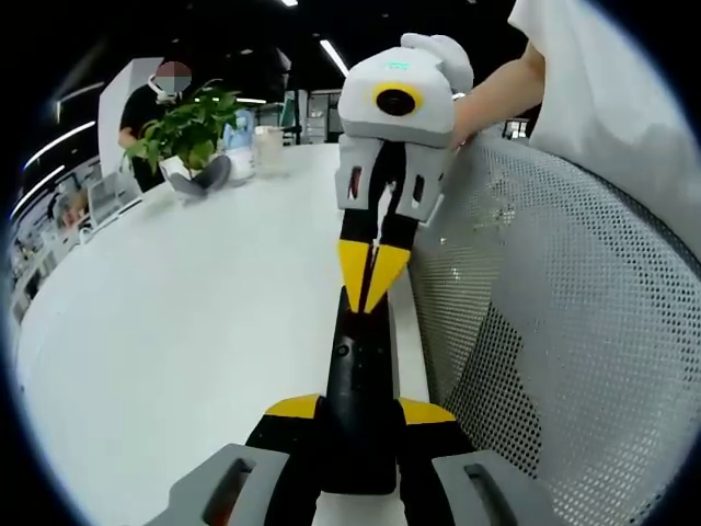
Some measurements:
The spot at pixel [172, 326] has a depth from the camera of sixteen centimetres.
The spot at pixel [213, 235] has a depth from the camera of twenty-nine centimetres.
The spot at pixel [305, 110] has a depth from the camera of four hundred fifty-eight centimetres.
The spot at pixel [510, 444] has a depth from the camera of eleven centimetres.
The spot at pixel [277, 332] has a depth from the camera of sixteen centimetres.
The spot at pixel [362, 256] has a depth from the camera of fifteen centimetres.
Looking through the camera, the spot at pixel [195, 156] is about forty-two centimetres away.
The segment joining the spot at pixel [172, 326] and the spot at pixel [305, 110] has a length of six hundred forty-eight centimetres.
